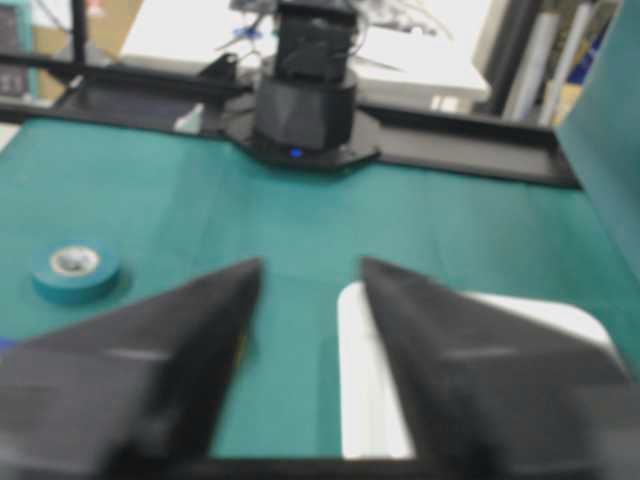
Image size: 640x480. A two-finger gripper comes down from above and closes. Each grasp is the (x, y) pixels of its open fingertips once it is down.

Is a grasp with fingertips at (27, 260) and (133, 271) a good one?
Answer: Yes

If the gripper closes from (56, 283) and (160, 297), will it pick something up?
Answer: No

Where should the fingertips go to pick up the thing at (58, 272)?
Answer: [[18, 276], [131, 268]]

